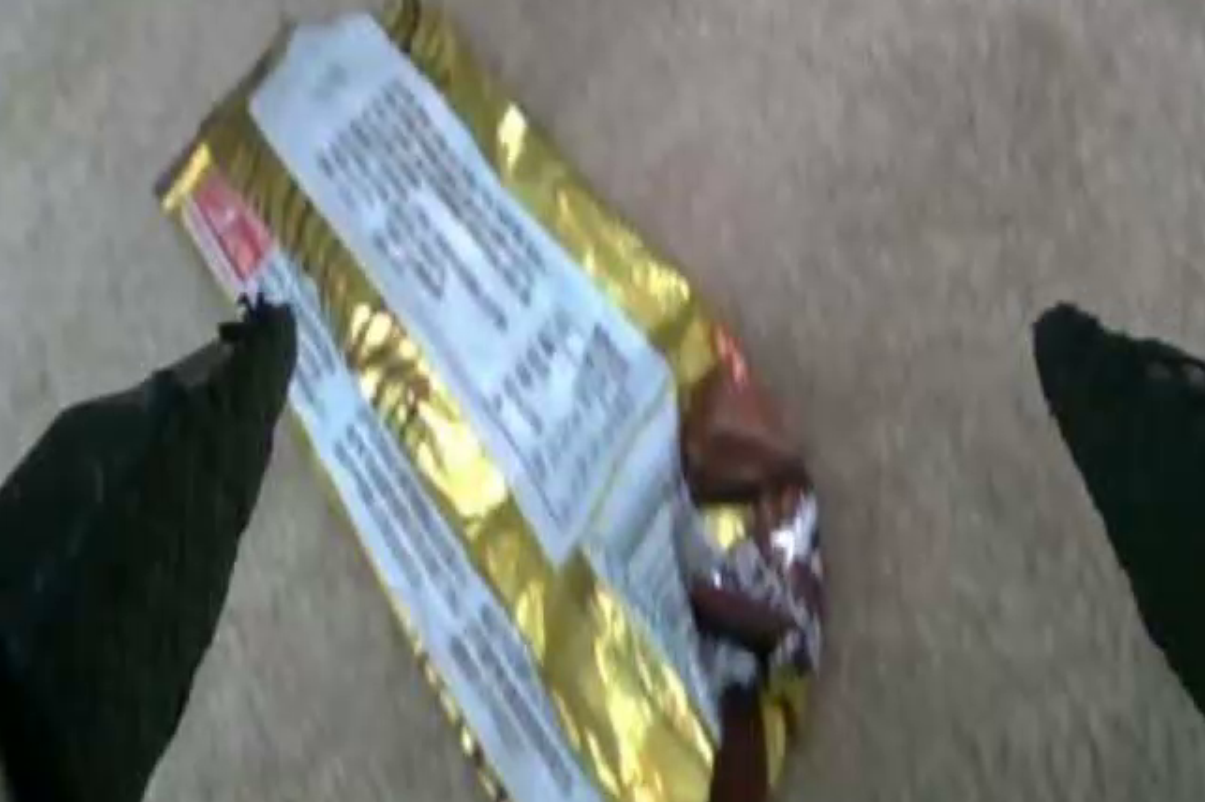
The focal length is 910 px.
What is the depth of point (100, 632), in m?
0.08
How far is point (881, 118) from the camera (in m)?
0.17
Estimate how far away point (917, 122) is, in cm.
16.8
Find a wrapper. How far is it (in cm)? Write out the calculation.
Location: (559, 461)
Edges: (363, 549), (736, 343)
Apparent size = sqrt((736 - 363)^2 + (549 - 343)^2) = 426 px
Physical size: about 7.6 cm
Distance = focal length * physical size / apparent size = 910 * 7.6 / 426 = 16.2 cm
